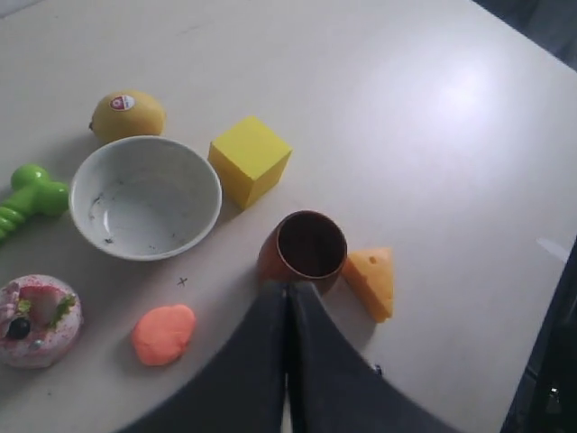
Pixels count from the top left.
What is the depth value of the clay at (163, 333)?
I'd estimate 376 mm.
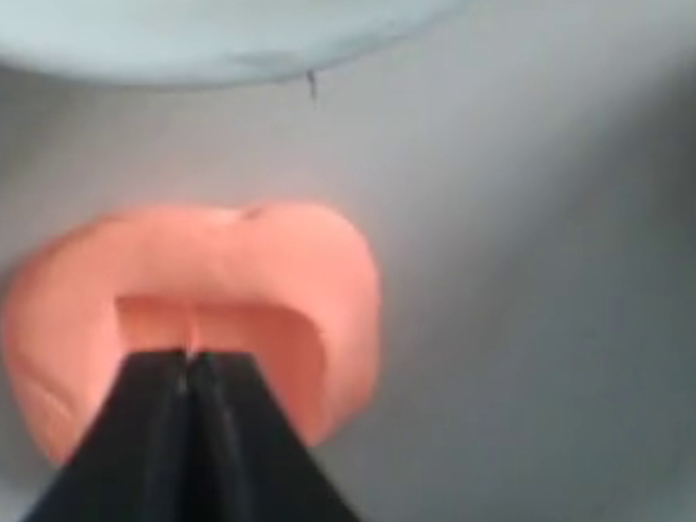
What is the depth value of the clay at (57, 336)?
I'd estimate 176 mm.
